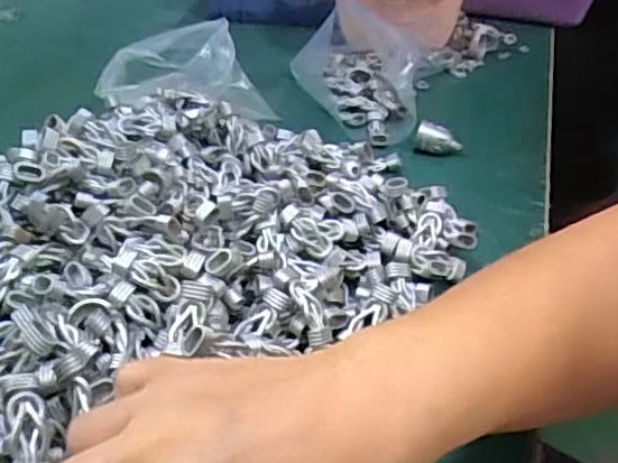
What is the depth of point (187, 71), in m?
0.537
